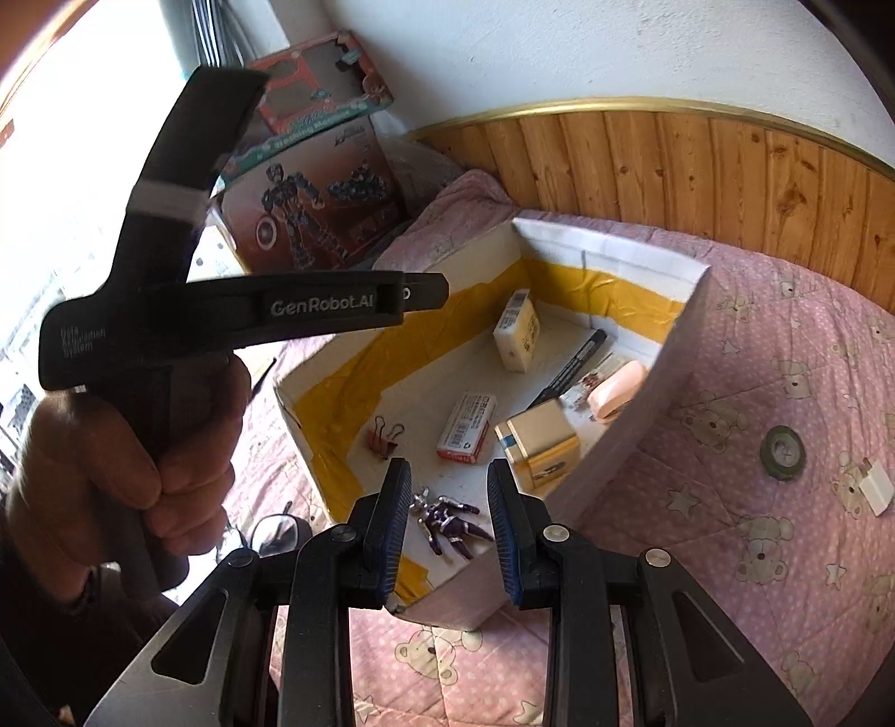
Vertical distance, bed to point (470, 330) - 0.031 m.
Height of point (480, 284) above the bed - 0.072 m.
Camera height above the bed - 0.257 m.
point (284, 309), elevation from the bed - 0.227 m.
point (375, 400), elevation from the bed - 0.037 m.
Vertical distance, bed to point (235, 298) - 0.238 m.
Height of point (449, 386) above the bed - 0.000 m.
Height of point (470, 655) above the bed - 0.000 m.
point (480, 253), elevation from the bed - 0.104 m.
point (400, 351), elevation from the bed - 0.065 m.
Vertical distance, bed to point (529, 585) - 0.176 m.
